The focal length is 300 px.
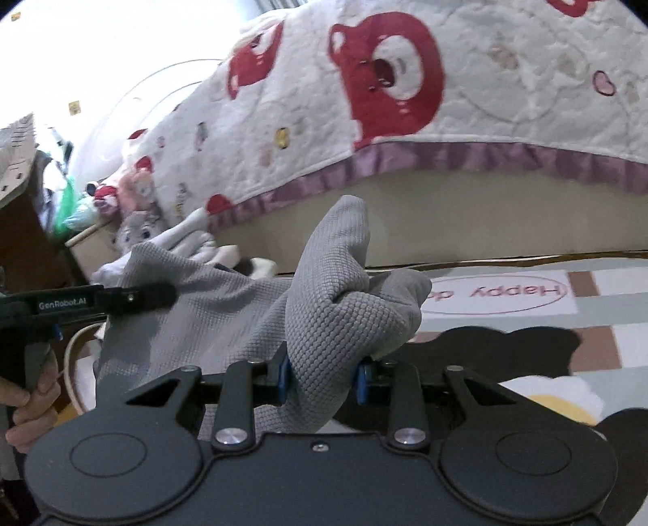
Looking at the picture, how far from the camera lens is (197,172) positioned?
75.2cm

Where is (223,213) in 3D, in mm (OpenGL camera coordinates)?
(-258, 175, -766)

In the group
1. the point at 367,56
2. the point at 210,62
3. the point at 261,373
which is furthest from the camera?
the point at 210,62

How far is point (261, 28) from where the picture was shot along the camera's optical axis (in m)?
0.537

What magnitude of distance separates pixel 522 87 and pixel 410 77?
0.177 meters

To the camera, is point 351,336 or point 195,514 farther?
point 351,336

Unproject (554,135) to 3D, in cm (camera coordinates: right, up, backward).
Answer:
(33.8, 20.7, -29.6)

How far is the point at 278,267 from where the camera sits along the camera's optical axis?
30.43 inches

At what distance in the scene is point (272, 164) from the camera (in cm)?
60.0

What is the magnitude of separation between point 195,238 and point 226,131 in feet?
0.914

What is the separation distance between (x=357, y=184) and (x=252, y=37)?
1.530 ft

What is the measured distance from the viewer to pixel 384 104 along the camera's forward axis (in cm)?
40.2

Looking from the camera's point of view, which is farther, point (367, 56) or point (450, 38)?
point (367, 56)

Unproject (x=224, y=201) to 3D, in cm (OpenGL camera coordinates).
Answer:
(-24.6, 20.3, -74.1)

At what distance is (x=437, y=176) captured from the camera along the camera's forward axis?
0.449m

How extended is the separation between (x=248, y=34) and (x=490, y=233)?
29.70 inches

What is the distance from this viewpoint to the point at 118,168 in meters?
1.166

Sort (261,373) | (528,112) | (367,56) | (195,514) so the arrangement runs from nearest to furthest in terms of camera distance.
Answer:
(195,514) → (261,373) → (528,112) → (367,56)

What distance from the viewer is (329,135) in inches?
19.87

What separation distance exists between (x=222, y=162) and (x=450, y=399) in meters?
0.743

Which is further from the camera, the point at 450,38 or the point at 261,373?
the point at 450,38

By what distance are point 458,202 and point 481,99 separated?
0.179 meters

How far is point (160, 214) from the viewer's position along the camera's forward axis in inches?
37.70
